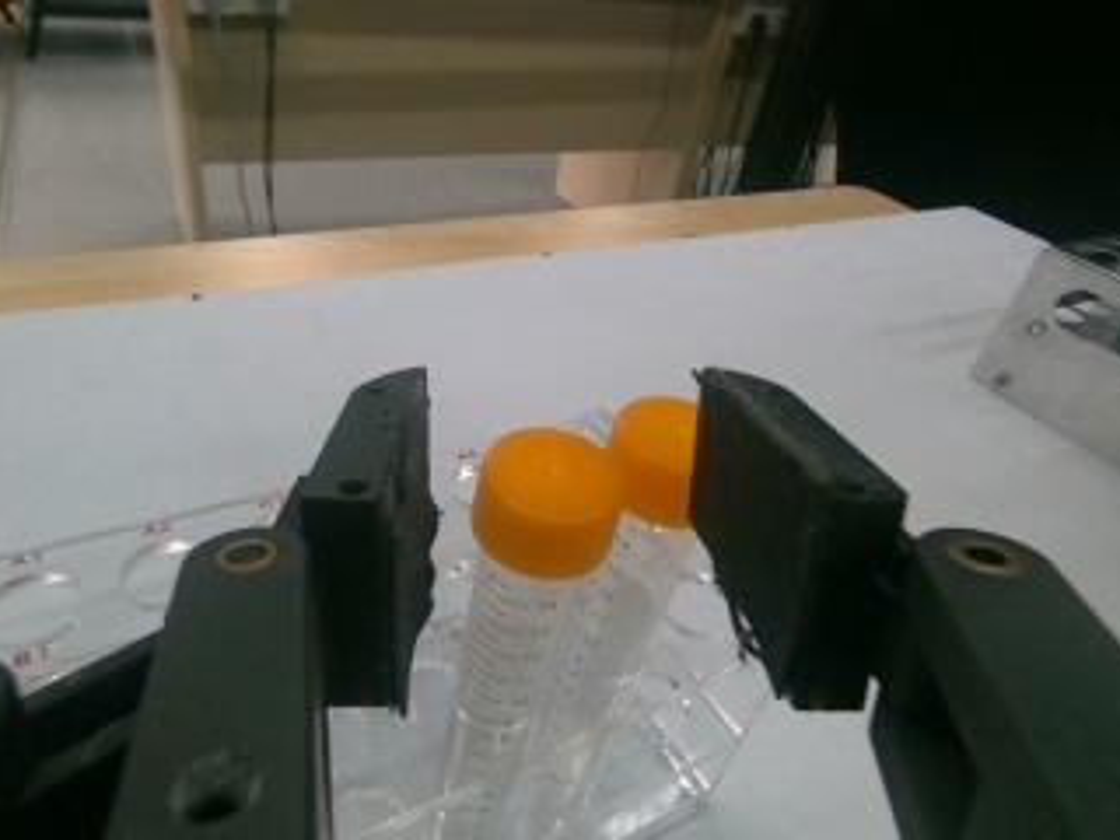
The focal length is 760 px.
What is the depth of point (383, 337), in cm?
36.0
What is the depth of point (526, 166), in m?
2.608
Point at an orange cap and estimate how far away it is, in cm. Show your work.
Pixel: (544, 509)
Edges: (523, 573), (569, 434)
Apparent span = sqrt((569 - 523)**2 + (573 - 434)**2) = 146 px
Physical span ~ 2.1 cm
Depth = focal length * physical span / apparent span = 760 * 2.1 / 146 = 10.9 cm
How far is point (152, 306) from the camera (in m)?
0.360
